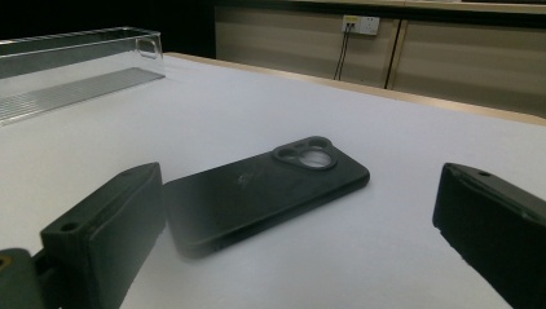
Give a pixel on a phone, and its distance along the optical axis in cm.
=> (258, 193), 21.9 centimetres
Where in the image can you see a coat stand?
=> I don't see any coat stand in this image.
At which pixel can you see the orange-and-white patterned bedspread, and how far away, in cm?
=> The camera can't see the orange-and-white patterned bedspread from here.
